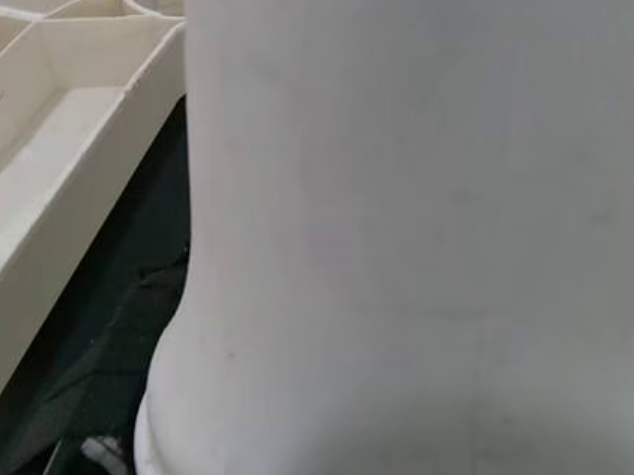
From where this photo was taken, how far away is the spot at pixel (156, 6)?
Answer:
26.2 cm
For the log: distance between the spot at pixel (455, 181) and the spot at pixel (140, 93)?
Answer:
19.0 cm
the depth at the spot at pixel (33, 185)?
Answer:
20.8 cm
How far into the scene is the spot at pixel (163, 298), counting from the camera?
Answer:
7.7 cm
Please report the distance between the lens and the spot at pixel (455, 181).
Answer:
5.5 cm
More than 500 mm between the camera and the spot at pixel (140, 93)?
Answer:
no
